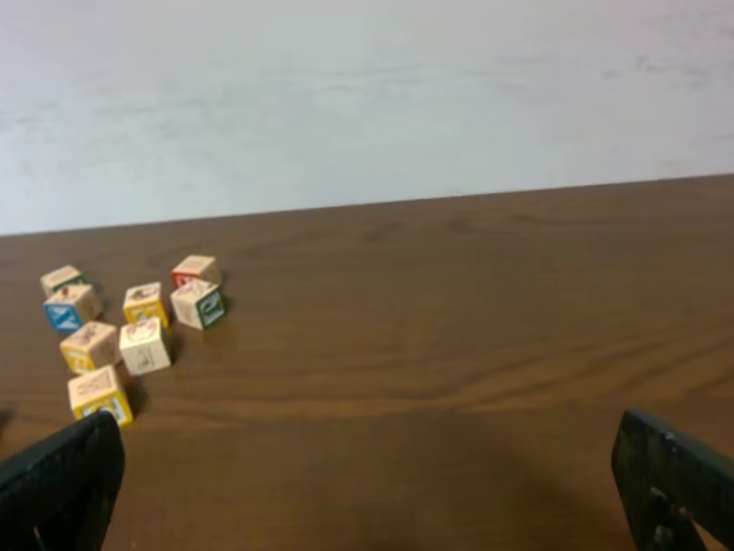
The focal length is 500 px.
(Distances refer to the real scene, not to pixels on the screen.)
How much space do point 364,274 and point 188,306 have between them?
16.2cm

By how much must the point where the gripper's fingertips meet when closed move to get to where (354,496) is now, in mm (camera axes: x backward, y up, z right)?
(-177, -87, -5)

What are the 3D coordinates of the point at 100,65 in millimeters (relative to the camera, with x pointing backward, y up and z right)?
(-536, 231, -293)

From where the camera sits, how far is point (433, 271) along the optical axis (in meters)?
0.467

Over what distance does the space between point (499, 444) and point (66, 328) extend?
14.65 inches

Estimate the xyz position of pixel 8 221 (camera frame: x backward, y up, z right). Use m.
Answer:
(-0.630, 0.070, -0.465)

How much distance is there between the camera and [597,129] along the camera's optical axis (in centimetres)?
57.7

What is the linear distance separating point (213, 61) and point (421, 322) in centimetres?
36.8

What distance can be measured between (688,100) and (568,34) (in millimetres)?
166

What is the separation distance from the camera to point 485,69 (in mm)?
542

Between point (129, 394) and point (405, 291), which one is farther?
point (405, 291)

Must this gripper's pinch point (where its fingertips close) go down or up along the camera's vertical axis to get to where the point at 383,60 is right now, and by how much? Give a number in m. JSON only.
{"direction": "up", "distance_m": 0.267}

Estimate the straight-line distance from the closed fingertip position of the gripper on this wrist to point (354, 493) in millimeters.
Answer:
199

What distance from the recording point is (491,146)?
1.920 feet

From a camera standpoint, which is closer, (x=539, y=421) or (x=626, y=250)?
(x=539, y=421)

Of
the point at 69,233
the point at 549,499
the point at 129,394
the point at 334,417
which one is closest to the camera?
the point at 549,499

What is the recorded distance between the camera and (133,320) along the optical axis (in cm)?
41.3

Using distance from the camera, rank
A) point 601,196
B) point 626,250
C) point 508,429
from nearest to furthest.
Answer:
point 508,429 → point 626,250 → point 601,196

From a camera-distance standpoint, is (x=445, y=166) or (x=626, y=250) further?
(x=445, y=166)

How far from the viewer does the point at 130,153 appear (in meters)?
0.585

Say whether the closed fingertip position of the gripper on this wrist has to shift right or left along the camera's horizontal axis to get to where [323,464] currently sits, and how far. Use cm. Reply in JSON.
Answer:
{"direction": "left", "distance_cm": 2.4}

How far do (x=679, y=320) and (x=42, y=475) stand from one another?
1.369 ft

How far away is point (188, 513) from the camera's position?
271 mm

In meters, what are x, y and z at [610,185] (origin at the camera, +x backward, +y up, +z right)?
(-0.603, 0.108, 0.296)

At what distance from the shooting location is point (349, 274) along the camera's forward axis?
0.477 metres

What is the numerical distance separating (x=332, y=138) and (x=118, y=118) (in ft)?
0.814

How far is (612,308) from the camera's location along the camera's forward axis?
397mm
